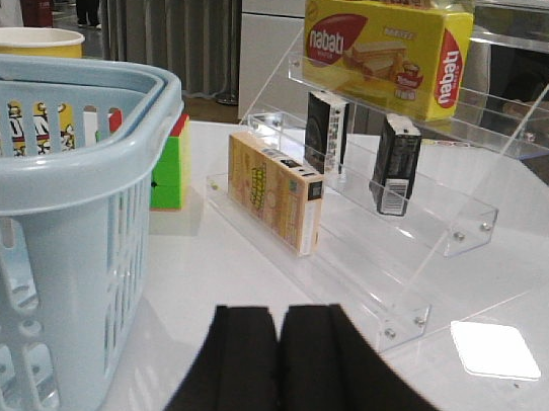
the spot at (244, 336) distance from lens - 9.7 cm
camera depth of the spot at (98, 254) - 24.8 cm
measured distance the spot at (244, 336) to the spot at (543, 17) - 40.8 cm
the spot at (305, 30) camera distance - 56.2 cm
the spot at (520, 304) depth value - 45.6 cm
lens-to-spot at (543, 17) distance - 39.6 cm
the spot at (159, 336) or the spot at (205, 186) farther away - The spot at (205, 186)
